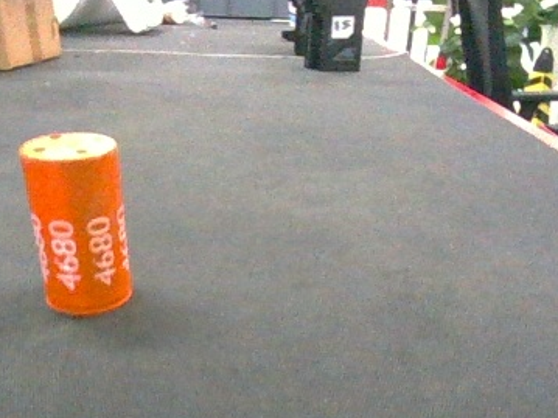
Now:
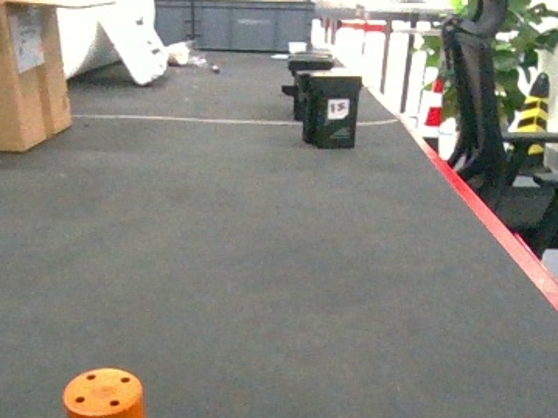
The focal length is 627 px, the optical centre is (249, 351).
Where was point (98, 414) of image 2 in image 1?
[61, 159]
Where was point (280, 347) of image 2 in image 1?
[285, 195]
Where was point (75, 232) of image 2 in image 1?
[58, 120]
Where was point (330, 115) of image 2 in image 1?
[334, 34]
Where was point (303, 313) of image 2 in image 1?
[310, 173]
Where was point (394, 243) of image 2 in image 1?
[407, 130]
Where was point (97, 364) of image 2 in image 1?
hidden
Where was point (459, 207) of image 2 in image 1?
[475, 107]
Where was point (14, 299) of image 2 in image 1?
out of view
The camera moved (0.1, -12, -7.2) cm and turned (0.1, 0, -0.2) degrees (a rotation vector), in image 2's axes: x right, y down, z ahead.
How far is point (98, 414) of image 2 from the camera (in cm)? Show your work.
Match in image 1: (61, 159)
Lens distortion: small
Without the rotation = (61, 159) rotated by (-0.1, 0, 0.2) degrees = (62, 160)
Shift in y = 160 − 414 = -254 px
Pixels from centre = 160 − 351 = -191 px
Depth = (focal length × move down − pixels from centre × move ahead) ÷ shift = (627 × (-12) − (-191) × (-7.2)) ÷ (-254) = (-7524 − 1375.2) ÷ (-254) = -8899.2 ÷ (-254) = 35.0 cm
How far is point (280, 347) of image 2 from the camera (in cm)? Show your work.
Match in image 1: (285, 195)
Lens distortion: small
Without the rotation = (285, 195) rotated by (-0.1, 0, 0.2) degrees = (286, 196)
Shift in y = 196 − 347 = -151 px
Pixels from centre = 196 − 351 = -155 px
Depth = (focal length × move down − pixels from centre × move ahead) ÷ shift = (627 × (-12) − (-155) × (-7.2)) ÷ (-151) = (-7524 − 1116) ÷ (-151) = -8640 ÷ (-151) = 57.2 cm
